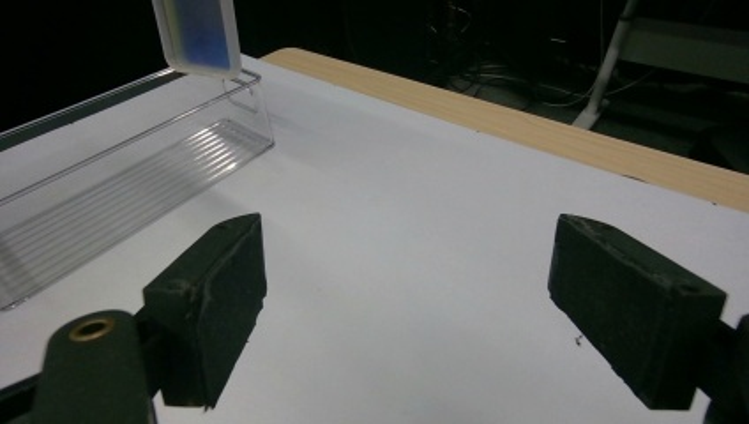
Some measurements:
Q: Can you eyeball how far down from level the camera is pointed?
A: 44°.
